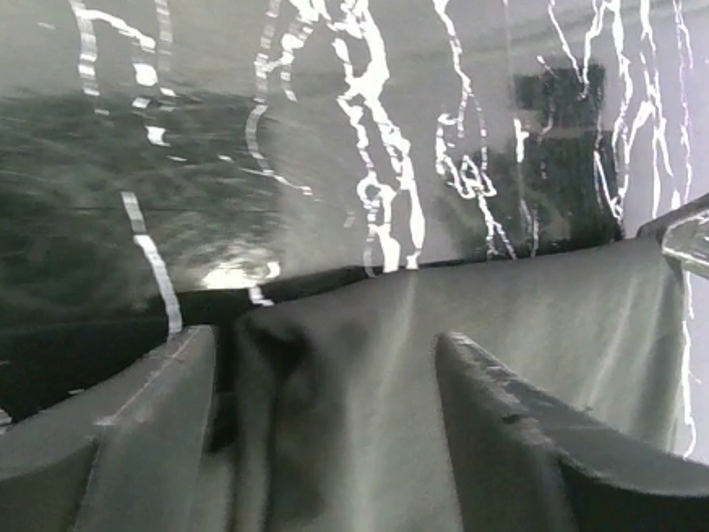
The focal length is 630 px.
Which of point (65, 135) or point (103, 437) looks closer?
point (103, 437)

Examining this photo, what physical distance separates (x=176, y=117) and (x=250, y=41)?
0.030 meters

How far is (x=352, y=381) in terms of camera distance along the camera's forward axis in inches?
6.74

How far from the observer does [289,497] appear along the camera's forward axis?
0.161 m

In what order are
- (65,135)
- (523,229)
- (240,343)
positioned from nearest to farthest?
1. (65,135)
2. (240,343)
3. (523,229)

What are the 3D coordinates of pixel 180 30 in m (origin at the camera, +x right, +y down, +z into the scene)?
(-0.041, -0.056, 0.147)

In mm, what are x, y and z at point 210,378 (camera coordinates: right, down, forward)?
(-36, 28, 155)

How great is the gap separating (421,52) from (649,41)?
18.2 cm

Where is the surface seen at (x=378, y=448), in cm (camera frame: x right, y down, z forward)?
(0.7, 5.3, 18.2)

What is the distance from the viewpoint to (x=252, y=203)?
0.163 meters

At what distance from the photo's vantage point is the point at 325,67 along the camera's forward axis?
178 millimetres

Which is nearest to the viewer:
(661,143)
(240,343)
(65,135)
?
(65,135)

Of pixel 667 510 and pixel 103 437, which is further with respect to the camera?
pixel 103 437

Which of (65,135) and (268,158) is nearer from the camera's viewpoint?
(65,135)

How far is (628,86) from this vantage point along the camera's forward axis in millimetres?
311

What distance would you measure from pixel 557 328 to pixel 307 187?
0.422 feet

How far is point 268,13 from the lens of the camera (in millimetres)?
164

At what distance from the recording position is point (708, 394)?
1.337 feet

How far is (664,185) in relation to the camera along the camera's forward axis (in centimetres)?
34.5

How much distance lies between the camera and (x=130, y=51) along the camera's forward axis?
0.139m

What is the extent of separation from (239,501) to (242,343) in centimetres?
4.0

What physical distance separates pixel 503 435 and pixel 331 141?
104mm
